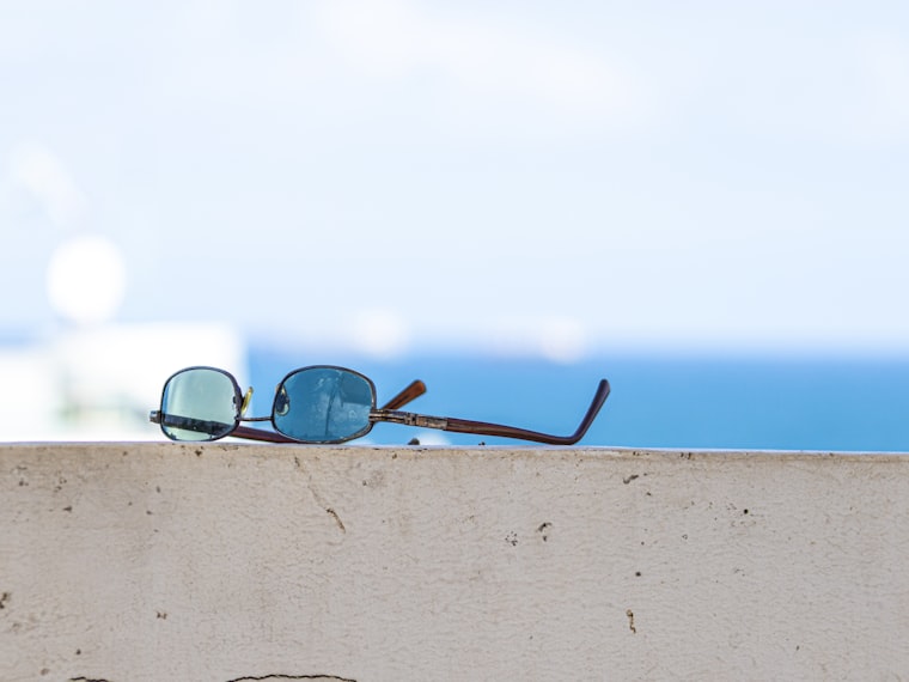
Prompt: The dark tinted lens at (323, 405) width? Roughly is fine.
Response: 2 inches

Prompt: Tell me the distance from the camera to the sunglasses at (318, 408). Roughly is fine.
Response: 32 inches

